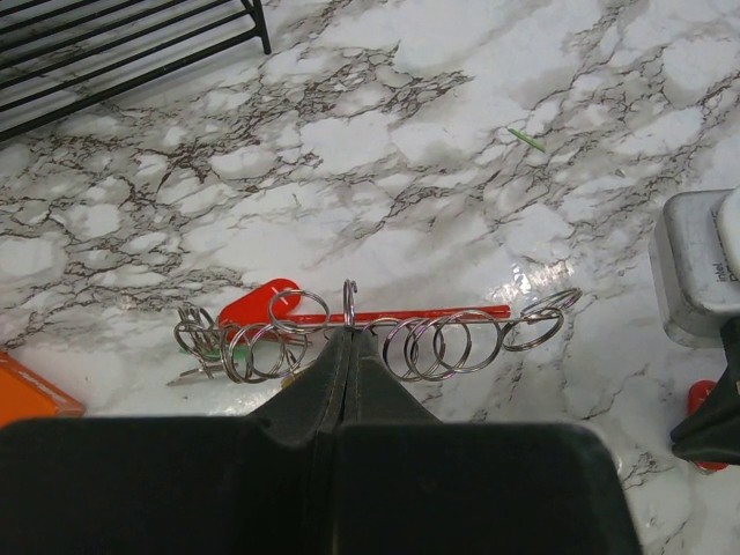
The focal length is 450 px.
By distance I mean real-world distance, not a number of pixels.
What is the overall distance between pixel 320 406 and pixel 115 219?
240mm

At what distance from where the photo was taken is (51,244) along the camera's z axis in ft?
0.857

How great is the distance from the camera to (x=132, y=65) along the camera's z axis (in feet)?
0.974

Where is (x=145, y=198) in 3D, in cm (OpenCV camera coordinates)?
(-13.8, -5.1, 27.3)

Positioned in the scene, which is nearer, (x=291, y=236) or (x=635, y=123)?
(x=291, y=236)

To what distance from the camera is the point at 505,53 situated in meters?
0.320

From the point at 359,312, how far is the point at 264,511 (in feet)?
0.710

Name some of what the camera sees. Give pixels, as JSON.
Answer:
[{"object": "keyring", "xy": [430, 312]}, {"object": "black wire rack", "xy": [127, 46]}]

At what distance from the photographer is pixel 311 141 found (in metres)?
0.291

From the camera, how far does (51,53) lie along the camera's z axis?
0.972 ft

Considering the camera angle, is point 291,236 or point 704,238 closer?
point 704,238

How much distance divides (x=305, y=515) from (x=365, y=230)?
0.740 ft

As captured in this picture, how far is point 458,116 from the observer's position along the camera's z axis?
0.993 feet

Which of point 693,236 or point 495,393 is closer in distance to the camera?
point 693,236

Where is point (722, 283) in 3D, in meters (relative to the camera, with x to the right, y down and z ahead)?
(0.088, 0.000, 0.113)

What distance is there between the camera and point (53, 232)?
26.3cm

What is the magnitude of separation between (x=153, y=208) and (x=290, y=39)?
0.495 ft

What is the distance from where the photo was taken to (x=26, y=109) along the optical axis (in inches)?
11.13
